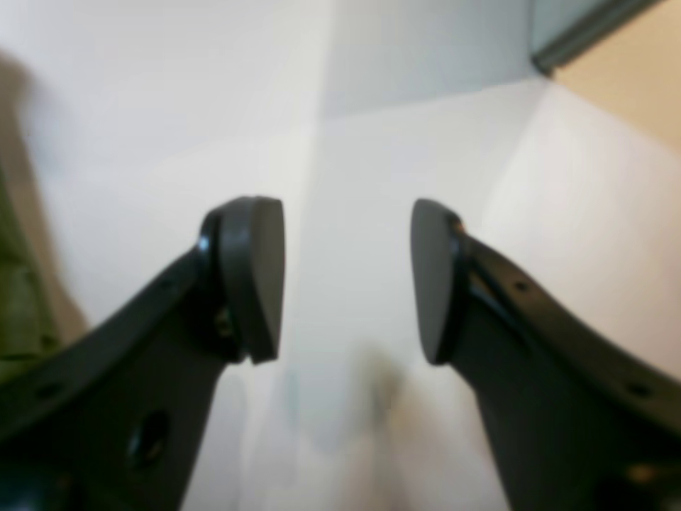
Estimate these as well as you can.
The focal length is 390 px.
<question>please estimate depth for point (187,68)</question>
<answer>Approximately 7.8 inches.</answer>
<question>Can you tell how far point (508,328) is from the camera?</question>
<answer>Approximately 2.8 inches.</answer>
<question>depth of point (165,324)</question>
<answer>Approximately 2.9 inches.</answer>
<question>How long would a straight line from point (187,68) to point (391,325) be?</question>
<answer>Approximately 6.8 inches.</answer>
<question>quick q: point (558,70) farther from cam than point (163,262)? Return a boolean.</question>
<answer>True</answer>
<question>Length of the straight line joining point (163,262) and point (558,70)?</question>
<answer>Approximately 12.5 inches.</answer>
